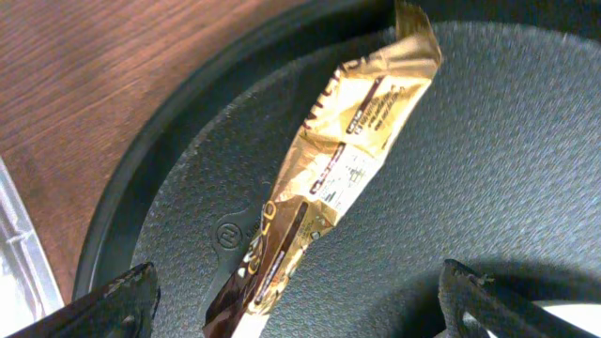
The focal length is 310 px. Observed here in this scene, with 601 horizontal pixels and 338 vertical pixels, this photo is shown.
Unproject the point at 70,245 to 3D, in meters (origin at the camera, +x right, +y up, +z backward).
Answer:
(-0.136, -0.044, -0.178)

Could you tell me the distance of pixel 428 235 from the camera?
0.149m

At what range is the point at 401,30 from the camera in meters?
0.132

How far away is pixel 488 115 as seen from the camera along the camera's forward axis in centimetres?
14.3

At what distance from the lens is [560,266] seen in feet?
0.465

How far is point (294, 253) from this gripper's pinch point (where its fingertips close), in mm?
30

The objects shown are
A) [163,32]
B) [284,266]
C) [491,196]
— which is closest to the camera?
[284,266]

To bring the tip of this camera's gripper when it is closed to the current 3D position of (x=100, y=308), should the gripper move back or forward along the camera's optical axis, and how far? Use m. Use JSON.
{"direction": "back", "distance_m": 0.027}

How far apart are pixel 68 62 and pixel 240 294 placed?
16.3 cm

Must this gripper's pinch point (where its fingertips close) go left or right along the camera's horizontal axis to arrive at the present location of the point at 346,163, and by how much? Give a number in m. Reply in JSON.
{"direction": "right", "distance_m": 0.021}

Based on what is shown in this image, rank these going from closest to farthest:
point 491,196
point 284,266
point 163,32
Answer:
point 284,266
point 491,196
point 163,32

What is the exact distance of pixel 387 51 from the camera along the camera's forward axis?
0.132 m

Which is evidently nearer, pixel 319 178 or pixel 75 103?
pixel 319 178

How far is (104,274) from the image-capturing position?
16.0cm

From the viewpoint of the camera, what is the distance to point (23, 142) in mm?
179

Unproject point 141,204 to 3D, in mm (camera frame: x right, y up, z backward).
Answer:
(-84, -18, -160)

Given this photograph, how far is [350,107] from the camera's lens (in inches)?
5.36

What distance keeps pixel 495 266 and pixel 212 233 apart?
0.142 metres

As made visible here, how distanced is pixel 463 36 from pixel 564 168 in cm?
7.7

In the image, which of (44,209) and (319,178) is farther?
(44,209)

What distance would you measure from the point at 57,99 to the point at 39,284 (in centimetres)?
10.9

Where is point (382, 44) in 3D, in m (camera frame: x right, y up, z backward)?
(0.038, 0.059, -0.143)

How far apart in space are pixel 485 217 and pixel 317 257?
84 millimetres

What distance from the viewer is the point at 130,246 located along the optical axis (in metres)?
0.166

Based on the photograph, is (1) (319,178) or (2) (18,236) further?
(2) (18,236)

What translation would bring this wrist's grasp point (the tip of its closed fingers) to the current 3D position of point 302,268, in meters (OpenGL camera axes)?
(0.002, -0.017, -0.062)
